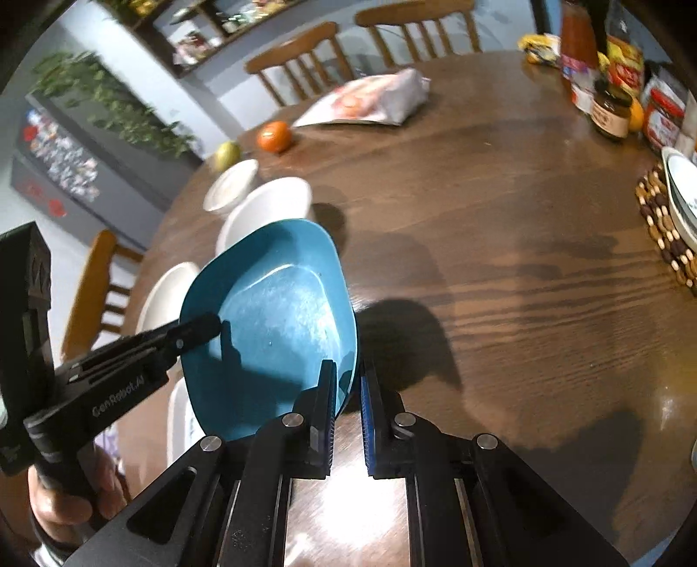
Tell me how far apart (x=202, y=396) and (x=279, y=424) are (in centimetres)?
11.4

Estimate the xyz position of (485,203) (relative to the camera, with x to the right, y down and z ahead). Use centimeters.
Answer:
(12.8, -8.7, 21.3)

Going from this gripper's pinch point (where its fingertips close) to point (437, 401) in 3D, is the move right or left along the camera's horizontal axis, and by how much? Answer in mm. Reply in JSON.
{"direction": "right", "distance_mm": 62}

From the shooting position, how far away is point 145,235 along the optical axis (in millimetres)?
1173

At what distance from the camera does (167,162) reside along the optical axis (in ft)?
3.446

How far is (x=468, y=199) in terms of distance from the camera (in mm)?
222

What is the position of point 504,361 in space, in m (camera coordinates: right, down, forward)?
(0.110, 0.044, 0.160)

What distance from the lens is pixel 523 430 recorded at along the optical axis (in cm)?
13.4

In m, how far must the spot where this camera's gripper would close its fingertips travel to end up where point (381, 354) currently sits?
0.077

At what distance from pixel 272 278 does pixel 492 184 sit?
21.9 centimetres

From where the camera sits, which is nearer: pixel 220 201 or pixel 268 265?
pixel 268 265

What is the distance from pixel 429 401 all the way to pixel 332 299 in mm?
99

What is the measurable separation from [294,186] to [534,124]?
31.0cm

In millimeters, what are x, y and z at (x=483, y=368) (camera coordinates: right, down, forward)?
(95, 49, 165)

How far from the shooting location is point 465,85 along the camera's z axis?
0.303m

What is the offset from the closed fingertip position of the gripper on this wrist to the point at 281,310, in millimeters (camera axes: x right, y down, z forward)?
(-41, -29, 34)

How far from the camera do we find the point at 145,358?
97 millimetres

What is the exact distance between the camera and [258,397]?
0.151 m

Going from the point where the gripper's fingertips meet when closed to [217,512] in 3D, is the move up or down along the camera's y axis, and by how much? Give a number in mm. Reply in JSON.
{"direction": "down", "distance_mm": 18}

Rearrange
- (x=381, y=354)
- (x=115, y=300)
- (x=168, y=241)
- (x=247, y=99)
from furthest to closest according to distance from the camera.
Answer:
(x=115, y=300), (x=247, y=99), (x=168, y=241), (x=381, y=354)

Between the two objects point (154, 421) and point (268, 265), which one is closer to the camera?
point (268, 265)

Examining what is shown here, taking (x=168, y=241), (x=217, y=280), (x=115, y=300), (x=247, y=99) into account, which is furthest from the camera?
(x=115, y=300)

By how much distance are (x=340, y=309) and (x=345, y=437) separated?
0.109m

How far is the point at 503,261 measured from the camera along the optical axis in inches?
7.34

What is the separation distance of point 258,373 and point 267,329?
28 millimetres

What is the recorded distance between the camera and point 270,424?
0.238ft

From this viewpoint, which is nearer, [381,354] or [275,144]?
[381,354]
